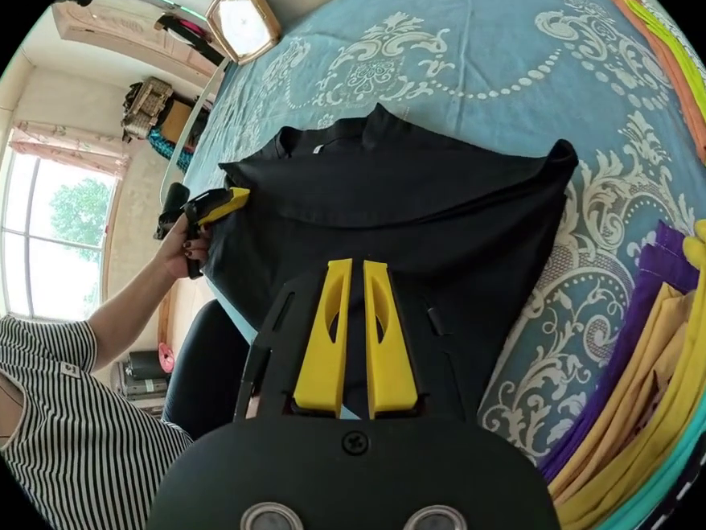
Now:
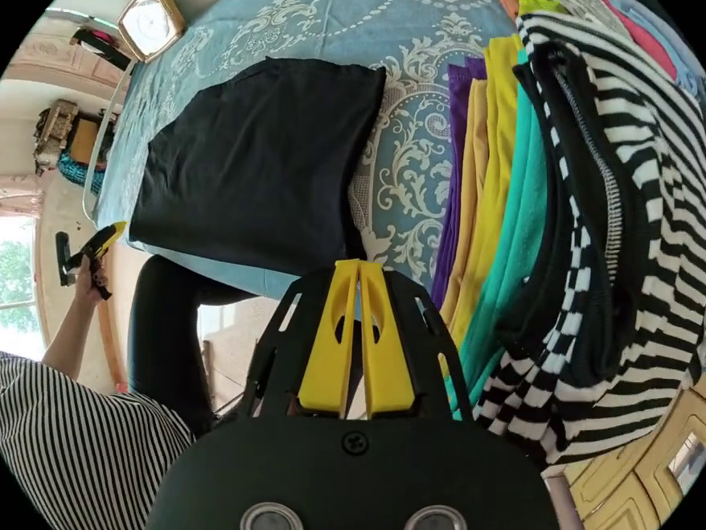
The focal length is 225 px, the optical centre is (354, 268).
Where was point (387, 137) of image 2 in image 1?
[532, 335]
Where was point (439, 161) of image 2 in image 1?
[576, 392]
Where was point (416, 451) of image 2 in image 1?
on the gripper
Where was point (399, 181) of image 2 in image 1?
[519, 405]
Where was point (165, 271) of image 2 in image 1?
[223, 326]
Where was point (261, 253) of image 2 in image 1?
hidden
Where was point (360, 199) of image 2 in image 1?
hidden
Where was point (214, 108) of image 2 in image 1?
[300, 162]
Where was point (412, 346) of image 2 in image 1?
on the gripper
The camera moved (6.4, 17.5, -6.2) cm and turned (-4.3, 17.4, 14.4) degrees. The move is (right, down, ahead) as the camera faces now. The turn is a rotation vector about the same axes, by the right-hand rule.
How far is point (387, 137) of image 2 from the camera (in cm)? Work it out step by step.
Match in image 1: (532, 335)
Lens distortion: too large to triangulate
Estimated depth ~ 25.4 cm
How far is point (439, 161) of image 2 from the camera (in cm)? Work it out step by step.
Match in image 1: (576, 392)
Lens distortion: too large to triangulate
Estimated depth ~ 23.8 cm
